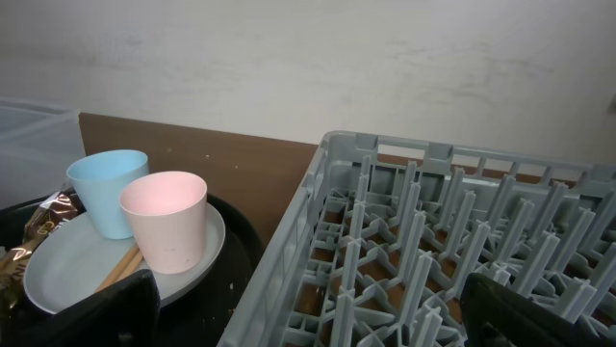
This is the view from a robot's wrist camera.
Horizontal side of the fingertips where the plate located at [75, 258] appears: left
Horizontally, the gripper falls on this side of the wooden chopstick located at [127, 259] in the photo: right
